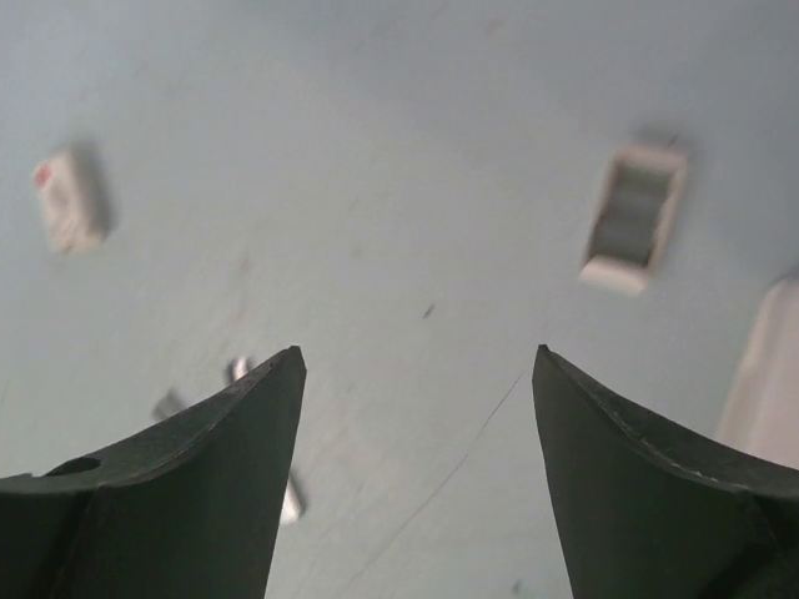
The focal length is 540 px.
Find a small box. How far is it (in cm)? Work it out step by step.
Location: (648, 167)
Edges: (615, 287), (654, 146)
Size in pixels = sqrt((654 - 615)^2 + (287 - 146)^2) = 146 px
Actual size: about 7.0 cm
Depth = focal length * actual size / size in pixels = 540 * 7.0 / 146 = 25.9 cm
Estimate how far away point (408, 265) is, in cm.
29.0
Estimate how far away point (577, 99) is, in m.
0.260
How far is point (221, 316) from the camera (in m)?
0.324
